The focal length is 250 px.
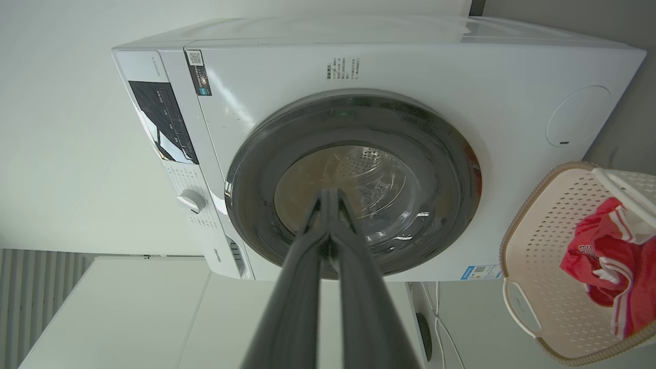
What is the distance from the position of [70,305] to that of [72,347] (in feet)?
0.912

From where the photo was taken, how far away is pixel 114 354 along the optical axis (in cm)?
115.6

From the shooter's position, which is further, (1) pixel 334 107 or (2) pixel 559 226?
(2) pixel 559 226

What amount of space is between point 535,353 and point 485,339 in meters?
0.243

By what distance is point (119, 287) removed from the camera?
57.57 inches

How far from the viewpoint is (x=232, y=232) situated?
23.32 inches

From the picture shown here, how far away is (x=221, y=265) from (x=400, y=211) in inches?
19.11

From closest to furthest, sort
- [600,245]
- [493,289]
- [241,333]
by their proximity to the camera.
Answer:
[600,245], [493,289], [241,333]

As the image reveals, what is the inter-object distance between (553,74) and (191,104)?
0.564 metres

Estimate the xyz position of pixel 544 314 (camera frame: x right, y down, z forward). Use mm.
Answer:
(410, 246, 452)

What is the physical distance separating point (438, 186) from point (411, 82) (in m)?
0.197

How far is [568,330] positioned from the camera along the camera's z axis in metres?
0.420

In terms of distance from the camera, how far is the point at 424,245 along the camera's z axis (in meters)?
0.572

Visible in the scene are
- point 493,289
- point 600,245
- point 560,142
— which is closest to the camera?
point 600,245

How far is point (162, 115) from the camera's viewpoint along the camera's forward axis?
0.420m

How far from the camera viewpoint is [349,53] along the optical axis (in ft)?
1.154

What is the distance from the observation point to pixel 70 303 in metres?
1.353

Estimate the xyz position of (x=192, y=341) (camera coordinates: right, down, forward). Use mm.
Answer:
(-643, 775, 1214)

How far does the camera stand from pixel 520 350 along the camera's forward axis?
66.5 cm

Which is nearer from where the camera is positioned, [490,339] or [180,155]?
[180,155]

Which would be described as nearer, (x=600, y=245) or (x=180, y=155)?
(x=600, y=245)

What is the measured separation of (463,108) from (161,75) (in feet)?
1.536

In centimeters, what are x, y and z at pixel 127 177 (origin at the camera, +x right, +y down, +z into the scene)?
(-90.9, -2.3, 115.4)
